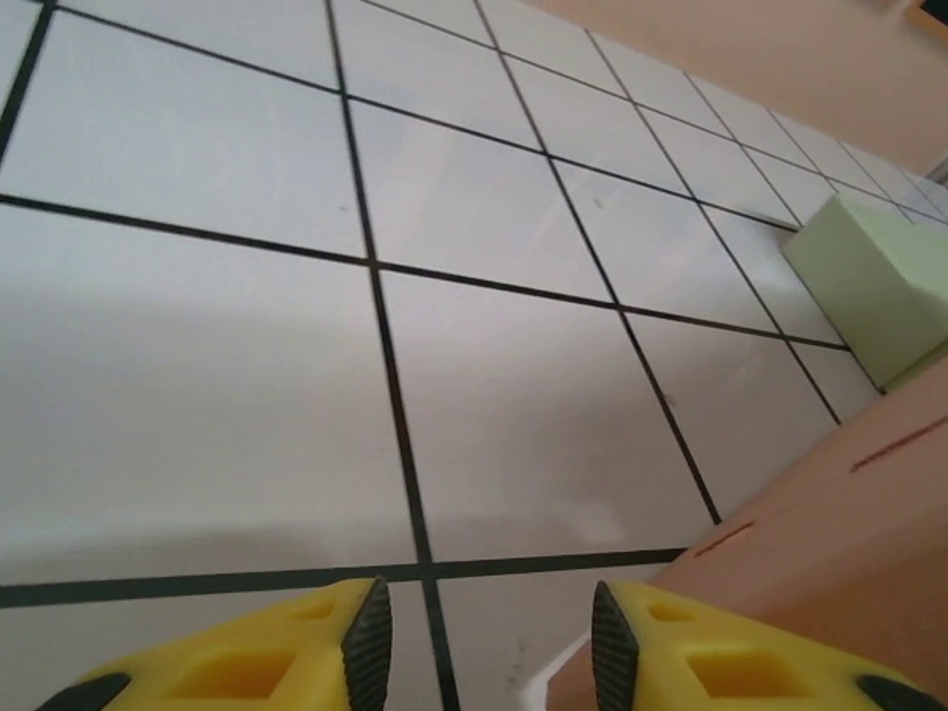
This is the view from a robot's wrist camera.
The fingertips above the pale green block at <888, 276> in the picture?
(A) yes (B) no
B

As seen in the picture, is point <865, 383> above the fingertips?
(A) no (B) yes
B

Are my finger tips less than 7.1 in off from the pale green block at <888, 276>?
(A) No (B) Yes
A

